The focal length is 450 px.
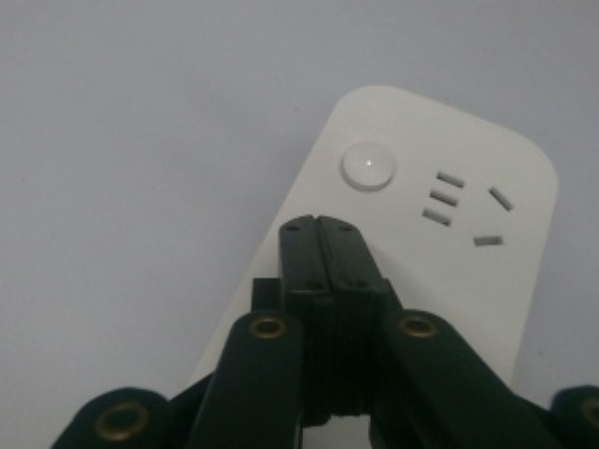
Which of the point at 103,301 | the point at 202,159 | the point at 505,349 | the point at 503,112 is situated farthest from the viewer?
the point at 503,112

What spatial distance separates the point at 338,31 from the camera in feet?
0.636

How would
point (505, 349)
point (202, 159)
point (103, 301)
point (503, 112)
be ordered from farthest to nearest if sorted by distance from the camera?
1. point (503, 112)
2. point (202, 159)
3. point (103, 301)
4. point (505, 349)

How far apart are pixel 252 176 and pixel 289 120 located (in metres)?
0.028

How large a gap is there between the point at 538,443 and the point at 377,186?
8.2cm

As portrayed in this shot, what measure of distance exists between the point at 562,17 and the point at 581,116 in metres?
0.054

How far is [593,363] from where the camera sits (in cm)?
14.5

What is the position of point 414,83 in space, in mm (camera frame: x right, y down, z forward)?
(46, -57, 185)

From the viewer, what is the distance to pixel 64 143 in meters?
0.160

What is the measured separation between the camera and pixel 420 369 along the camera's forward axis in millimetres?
63

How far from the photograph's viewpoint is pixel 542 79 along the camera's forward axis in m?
0.191

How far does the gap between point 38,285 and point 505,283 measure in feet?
0.452

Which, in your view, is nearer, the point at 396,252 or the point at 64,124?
the point at 396,252

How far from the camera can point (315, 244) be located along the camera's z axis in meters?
0.089

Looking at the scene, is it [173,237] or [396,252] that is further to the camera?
[173,237]

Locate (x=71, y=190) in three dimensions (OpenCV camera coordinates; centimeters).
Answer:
(-8.1, -1.2, 15.2)

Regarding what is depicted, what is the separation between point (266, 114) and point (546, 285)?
0.376ft

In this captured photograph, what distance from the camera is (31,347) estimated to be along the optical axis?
13.0 centimetres

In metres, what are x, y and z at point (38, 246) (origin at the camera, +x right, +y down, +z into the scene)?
(-0.087, 0.007, 0.143)

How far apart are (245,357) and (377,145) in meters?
0.084

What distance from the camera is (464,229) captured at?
4.82 inches

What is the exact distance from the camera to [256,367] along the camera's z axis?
0.199 ft
